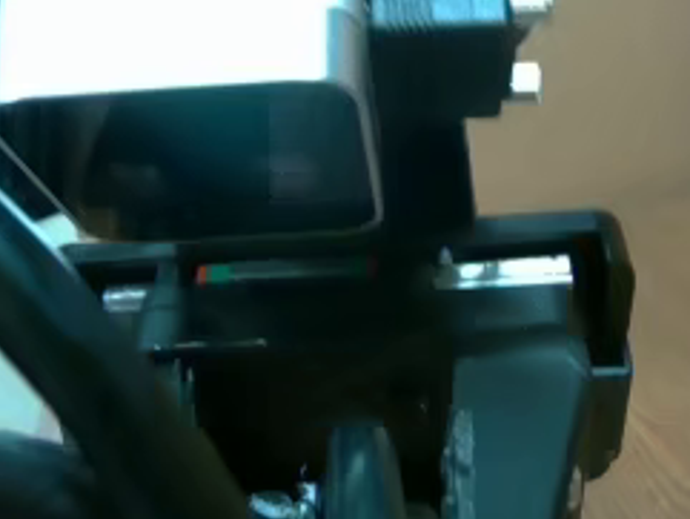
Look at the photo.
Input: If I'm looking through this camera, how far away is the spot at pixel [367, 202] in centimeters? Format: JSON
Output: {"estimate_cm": 12.6}
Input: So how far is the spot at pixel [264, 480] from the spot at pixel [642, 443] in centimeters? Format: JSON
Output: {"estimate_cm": 65.2}
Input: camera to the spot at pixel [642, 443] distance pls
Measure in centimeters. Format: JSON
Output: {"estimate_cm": 75.5}
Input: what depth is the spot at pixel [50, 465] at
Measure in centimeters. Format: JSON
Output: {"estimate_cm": 7.0}
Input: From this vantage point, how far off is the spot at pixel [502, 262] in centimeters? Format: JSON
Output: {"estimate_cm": 15.9}
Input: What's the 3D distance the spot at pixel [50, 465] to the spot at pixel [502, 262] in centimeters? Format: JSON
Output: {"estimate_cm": 10.3}
